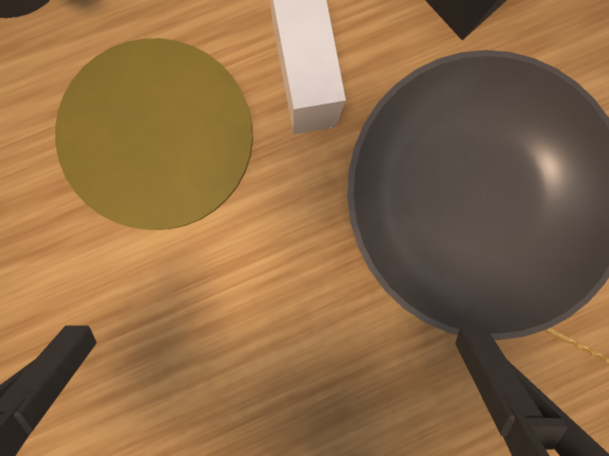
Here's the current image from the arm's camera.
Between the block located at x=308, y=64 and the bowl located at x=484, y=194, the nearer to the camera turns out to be the block.
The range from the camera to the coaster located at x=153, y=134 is 17.4 centimetres.
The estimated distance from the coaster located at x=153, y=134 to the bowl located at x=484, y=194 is 18.3 centimetres.
